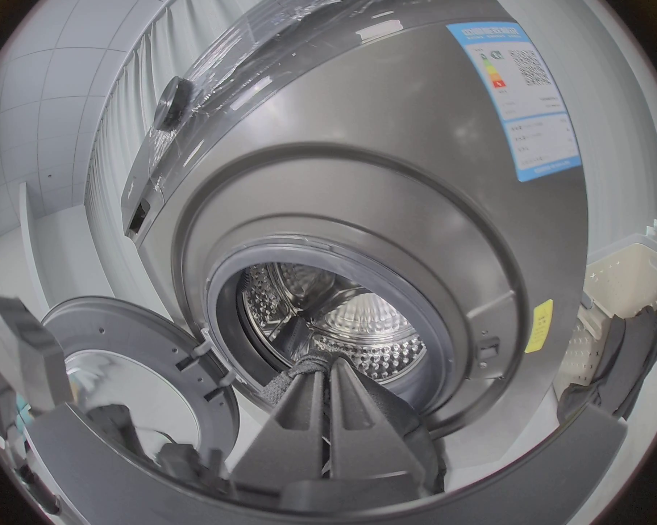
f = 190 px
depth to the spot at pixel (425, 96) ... 7.8 cm.
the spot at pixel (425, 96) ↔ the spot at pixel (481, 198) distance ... 6.9 cm.
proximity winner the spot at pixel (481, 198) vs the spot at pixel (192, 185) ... The spot at pixel (481, 198).
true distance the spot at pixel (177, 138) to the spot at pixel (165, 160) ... 3.6 cm.
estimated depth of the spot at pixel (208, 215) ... 17.4 cm.
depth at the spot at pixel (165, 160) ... 14.6 cm.
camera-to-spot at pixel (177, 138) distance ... 12.9 cm.
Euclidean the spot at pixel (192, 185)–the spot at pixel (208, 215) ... 3.6 cm.
